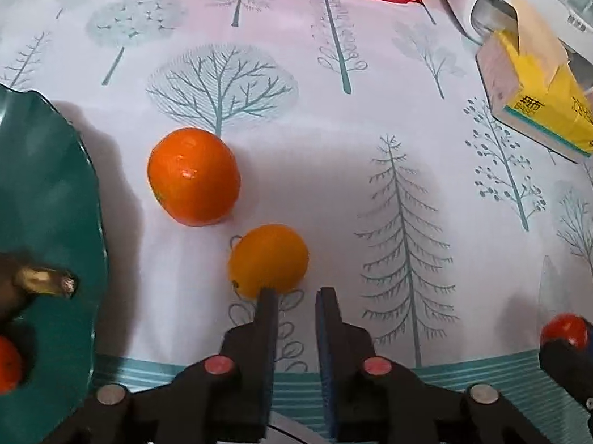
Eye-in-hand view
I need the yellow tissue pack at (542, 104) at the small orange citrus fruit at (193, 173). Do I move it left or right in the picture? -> left
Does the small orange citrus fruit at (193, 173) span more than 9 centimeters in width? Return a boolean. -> false
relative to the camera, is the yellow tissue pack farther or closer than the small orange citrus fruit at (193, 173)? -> farther
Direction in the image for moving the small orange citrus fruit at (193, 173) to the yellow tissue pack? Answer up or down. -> up
